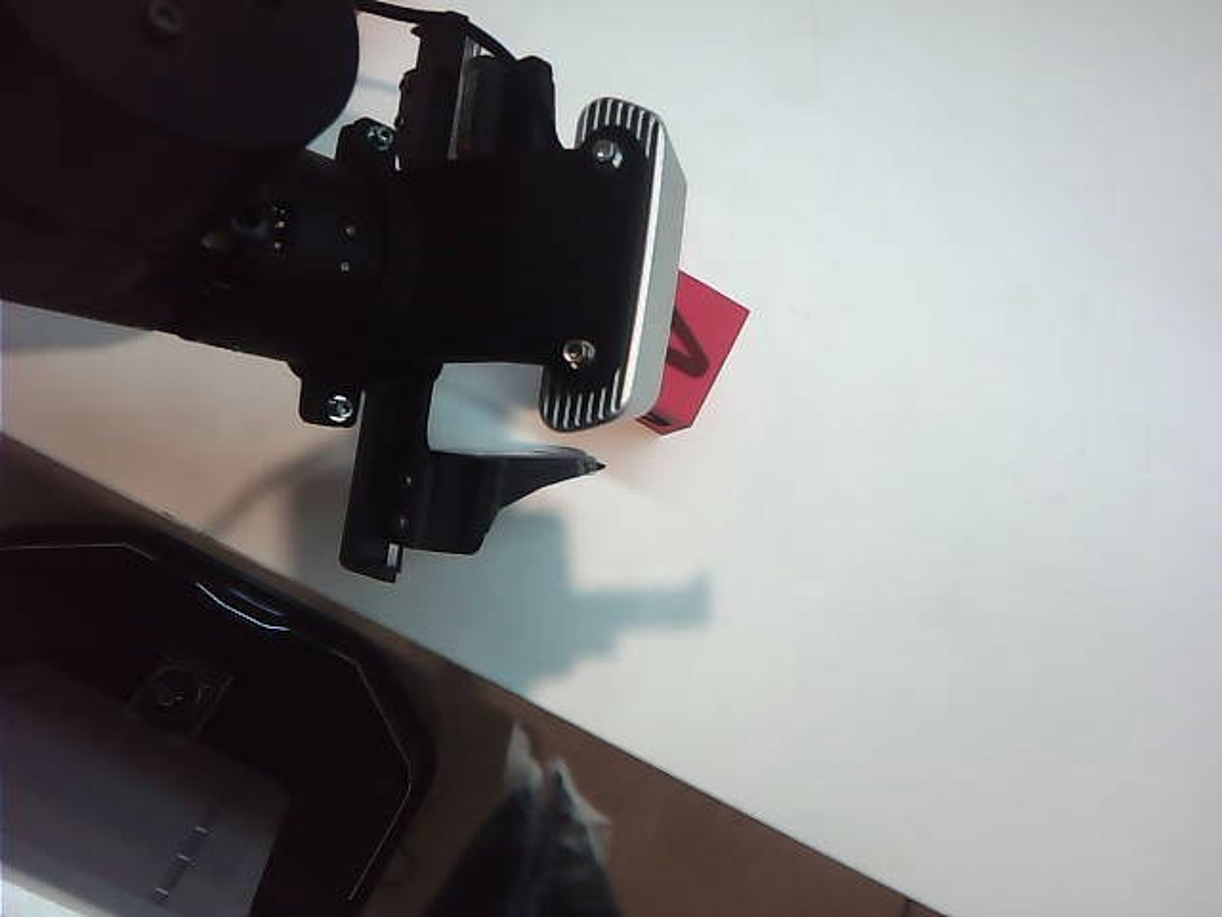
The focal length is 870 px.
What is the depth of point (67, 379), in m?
0.33
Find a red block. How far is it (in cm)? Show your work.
Location: (705, 352)
Edge pixels: (675, 431), (715, 289)
Span in the image = √((715 − 675)² + (431 − 289)²) = 148 px
True span ≈ 5.4 cm
Depth = focal length × true span ÷ span in the image = 870 × 5.4 ÷ 148 = 31.7 cm
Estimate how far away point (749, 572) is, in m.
0.37
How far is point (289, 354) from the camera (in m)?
0.23
